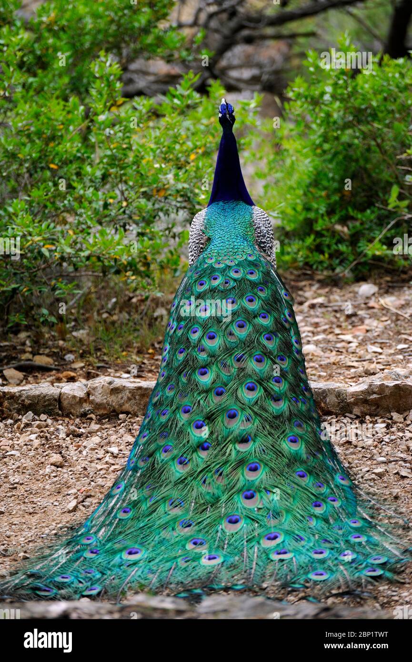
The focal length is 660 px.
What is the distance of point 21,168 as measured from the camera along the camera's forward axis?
606 centimetres

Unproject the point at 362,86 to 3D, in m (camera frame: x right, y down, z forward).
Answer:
(1.68, -2.64, 7.10)

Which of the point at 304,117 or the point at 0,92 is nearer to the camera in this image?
the point at 0,92

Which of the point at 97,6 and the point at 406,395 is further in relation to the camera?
the point at 97,6

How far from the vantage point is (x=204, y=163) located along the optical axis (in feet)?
21.4

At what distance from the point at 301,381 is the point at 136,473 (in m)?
0.98

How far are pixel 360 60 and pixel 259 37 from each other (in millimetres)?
5573

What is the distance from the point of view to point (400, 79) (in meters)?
7.04

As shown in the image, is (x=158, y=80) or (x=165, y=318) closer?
(x=165, y=318)

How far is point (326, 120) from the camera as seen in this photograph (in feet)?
24.0

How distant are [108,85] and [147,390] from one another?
2.87 m

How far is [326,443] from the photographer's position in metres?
3.35

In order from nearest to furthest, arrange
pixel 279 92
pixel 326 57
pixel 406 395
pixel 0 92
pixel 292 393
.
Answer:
pixel 292 393, pixel 406 395, pixel 0 92, pixel 326 57, pixel 279 92

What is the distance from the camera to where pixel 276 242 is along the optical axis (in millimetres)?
7477

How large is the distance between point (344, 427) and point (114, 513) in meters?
2.29

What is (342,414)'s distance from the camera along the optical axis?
4988mm

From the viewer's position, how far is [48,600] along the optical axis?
2670 millimetres

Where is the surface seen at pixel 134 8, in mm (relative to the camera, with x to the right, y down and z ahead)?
(-823, -3716, 7586)

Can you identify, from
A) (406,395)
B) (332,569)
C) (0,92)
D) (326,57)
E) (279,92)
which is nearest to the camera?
(332,569)

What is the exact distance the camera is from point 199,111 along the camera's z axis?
7141mm

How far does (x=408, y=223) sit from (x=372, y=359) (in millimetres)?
2370

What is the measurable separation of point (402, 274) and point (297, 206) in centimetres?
147

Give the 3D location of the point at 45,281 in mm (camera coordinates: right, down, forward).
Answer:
(-1423, -438, 5855)
